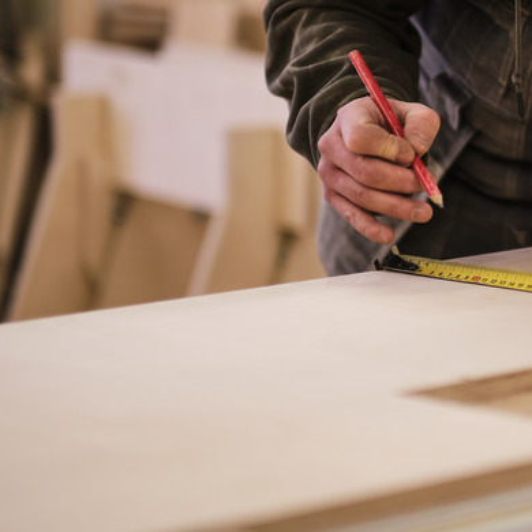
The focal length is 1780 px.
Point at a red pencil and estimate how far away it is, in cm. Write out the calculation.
Location: (394, 124)
Opposite edges: (351, 51), (442, 206)
Span in pixels = sqrt((442 - 351)^2 + (206 - 51)^2) = 180 px
Real span ≈ 14.1 cm
Depth = focal length * real span / span in pixels = 1780 * 14.1 / 180 = 139.4 cm
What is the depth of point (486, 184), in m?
1.625
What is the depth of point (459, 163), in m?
1.623
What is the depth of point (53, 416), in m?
1.071
